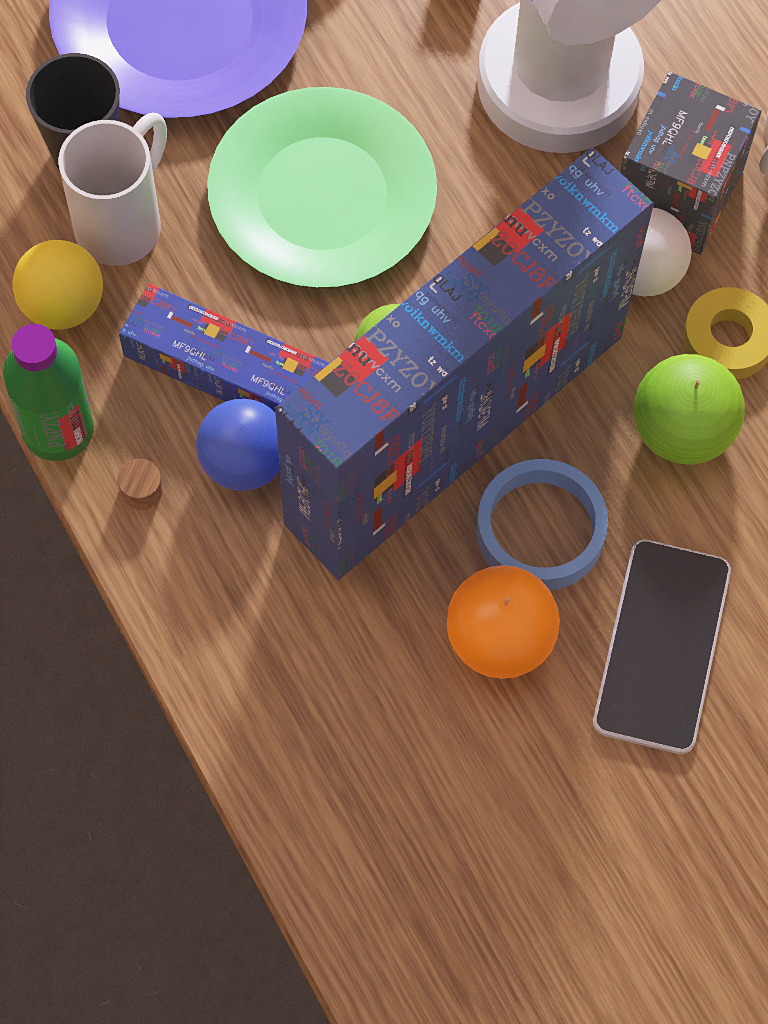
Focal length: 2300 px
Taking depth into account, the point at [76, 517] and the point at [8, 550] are 0.7 m apart.
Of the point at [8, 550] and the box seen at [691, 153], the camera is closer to the box seen at [691, 153].
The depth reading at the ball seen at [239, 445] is 1.6 m.
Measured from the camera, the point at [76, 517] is 1.7 m away.
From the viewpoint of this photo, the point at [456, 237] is 1.8 m away.
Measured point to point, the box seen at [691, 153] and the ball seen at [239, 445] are 0.4 m apart.
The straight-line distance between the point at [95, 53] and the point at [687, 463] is 0.6 m.
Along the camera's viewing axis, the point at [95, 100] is 1.8 m out.
